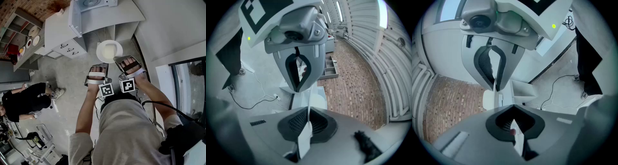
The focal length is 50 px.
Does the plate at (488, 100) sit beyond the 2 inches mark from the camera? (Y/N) Y
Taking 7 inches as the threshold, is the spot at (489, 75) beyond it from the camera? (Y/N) N
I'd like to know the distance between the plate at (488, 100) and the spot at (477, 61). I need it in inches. 3.8 inches
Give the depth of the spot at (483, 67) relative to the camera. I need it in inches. 3.7 inches
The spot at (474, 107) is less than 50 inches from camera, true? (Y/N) Y
